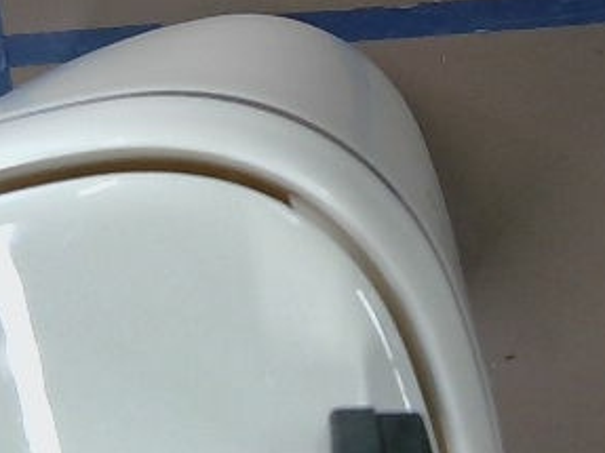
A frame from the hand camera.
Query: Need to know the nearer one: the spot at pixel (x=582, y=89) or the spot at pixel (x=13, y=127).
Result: The spot at pixel (x=13, y=127).
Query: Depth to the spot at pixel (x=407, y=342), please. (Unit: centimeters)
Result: About 16 cm.
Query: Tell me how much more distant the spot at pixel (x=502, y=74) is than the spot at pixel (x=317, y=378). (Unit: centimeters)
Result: About 12 cm.
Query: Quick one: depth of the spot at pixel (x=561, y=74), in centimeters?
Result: About 28 cm.
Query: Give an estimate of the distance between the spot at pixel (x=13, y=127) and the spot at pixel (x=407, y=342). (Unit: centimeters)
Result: About 7 cm.
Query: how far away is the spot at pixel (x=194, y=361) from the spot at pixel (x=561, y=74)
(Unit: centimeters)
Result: About 16 cm.
